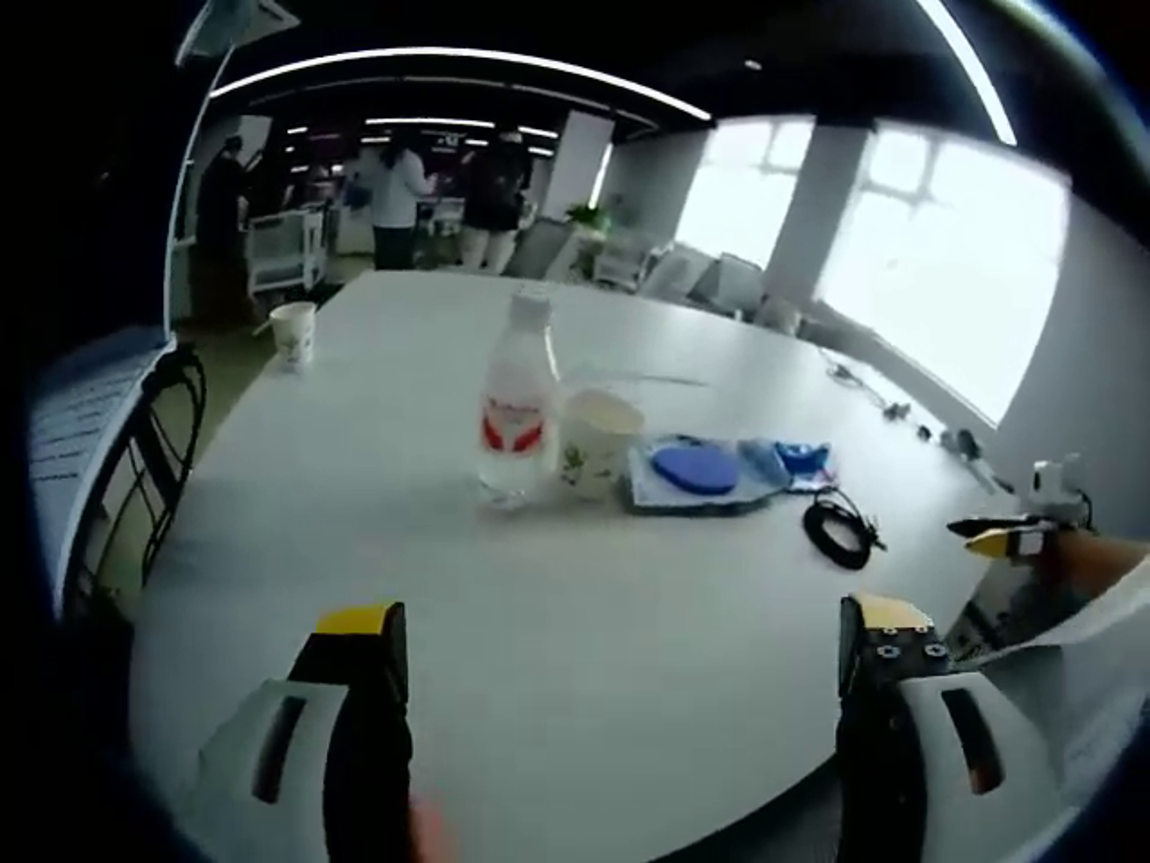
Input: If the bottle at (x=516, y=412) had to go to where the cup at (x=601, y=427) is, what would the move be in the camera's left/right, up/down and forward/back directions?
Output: right by 2.2in, then down by 0.3in, then forward by 2.7in
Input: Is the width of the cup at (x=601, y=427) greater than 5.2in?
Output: no
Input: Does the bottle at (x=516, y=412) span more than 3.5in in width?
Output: no
